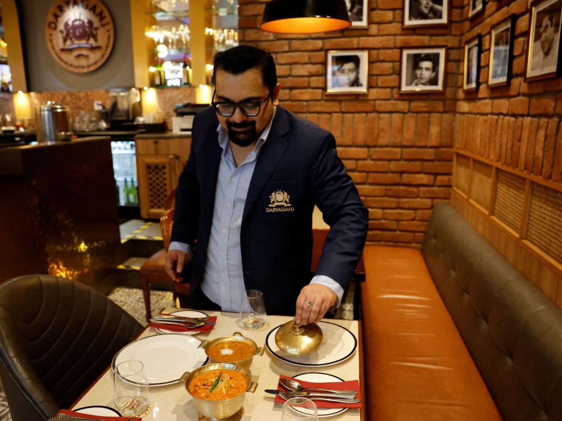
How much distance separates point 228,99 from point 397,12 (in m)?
2.28

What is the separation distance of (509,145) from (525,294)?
2.84 feet

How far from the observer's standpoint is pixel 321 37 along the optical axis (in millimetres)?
3404

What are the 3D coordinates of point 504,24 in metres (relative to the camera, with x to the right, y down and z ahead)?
(1.17, -0.98, 2.31)

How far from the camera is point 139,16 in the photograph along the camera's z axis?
5.90 m

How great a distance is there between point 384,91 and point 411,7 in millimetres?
613

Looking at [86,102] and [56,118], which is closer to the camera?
[56,118]

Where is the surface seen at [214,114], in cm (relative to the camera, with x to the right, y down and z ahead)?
(-29, -42, 191)

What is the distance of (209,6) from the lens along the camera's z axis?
5871 mm

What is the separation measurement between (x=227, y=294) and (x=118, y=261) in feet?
8.99

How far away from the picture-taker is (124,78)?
646 cm

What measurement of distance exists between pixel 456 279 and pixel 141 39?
212 inches

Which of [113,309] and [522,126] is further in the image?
[522,126]

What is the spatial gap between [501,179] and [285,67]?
190cm

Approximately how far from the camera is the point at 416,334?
7.39 feet

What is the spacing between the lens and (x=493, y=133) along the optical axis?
2.48m

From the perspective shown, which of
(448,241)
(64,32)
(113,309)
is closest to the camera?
(113,309)

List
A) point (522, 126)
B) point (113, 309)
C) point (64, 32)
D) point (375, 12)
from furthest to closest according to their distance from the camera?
point (64, 32)
point (375, 12)
point (522, 126)
point (113, 309)

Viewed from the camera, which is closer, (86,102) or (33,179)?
(33,179)

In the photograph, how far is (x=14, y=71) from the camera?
6.83m

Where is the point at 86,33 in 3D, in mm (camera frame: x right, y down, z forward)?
(-2855, -2595, 6408)

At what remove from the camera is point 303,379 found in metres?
1.24

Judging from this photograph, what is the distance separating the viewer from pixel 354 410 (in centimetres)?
113
